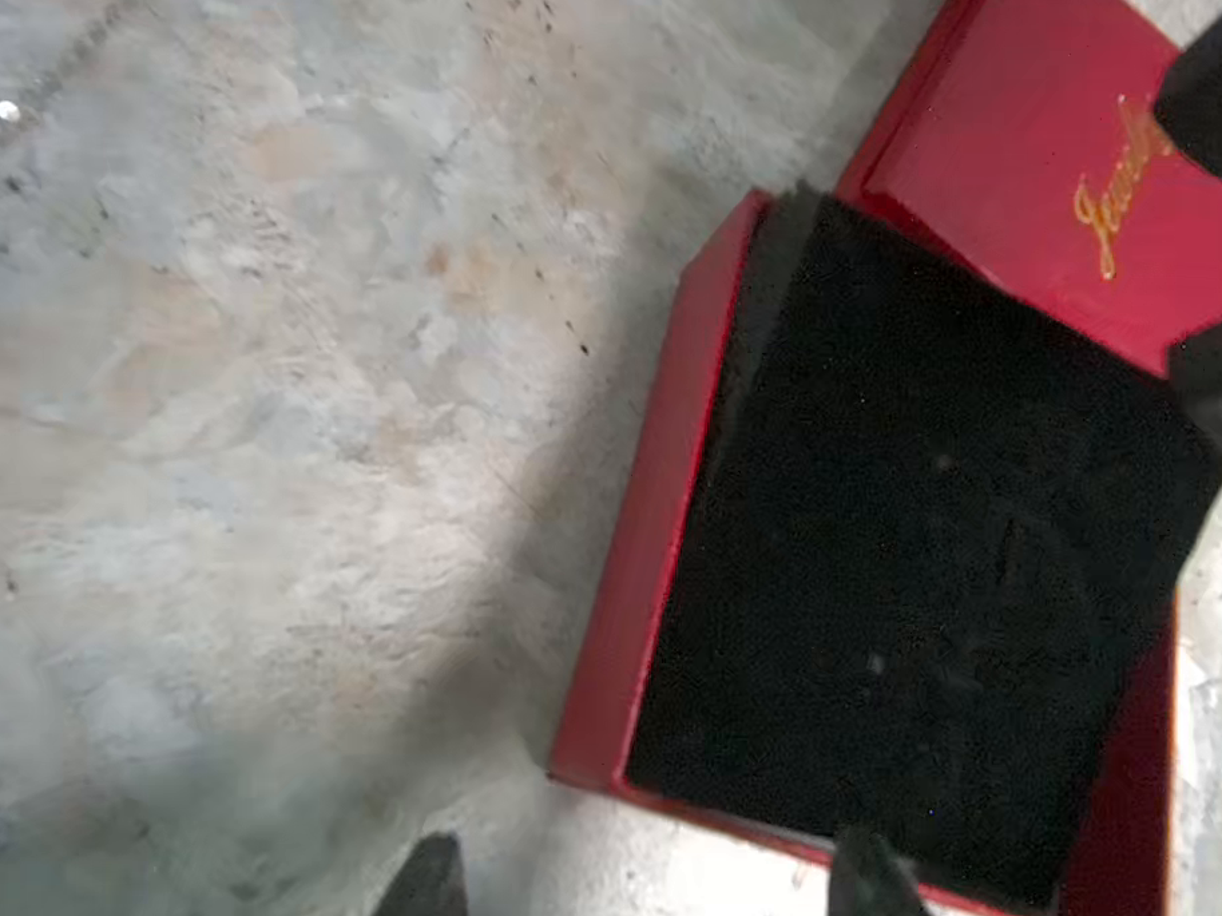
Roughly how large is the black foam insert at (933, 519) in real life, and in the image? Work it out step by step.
Physical size ≈ 7.4 cm
Edges: (828, 836), (1008, 297)
Size in pixels = √((1008 − 828)² + (836 − 297)²) = 568 px
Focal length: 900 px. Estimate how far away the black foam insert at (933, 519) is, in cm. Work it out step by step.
Depth = focal length × physical size ÷ size in pixels = 900 × 7.4 ÷ 568 = 11.7 cm
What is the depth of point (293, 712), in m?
0.122
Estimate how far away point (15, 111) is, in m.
0.133
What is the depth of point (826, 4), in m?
0.193
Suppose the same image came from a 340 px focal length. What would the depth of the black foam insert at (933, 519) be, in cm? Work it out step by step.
Depth = focal length × physical size ÷ size in pixels = 340 × 7.4 ÷ 568 = 4.4 cm
